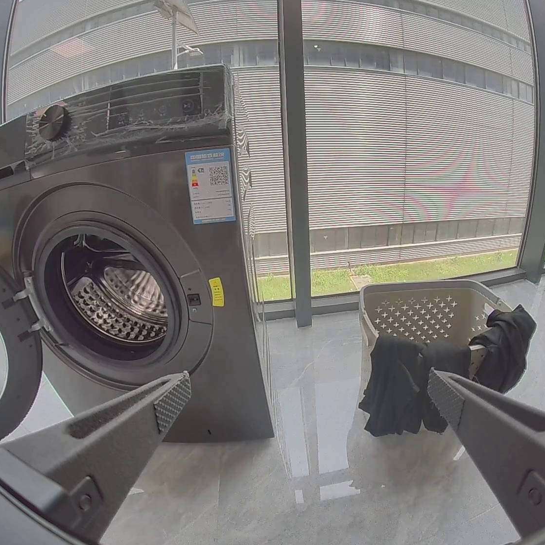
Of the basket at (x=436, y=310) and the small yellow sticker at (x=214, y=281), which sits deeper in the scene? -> The basket is farther.
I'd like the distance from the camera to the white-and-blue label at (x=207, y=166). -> Its depth is about 35.1cm.
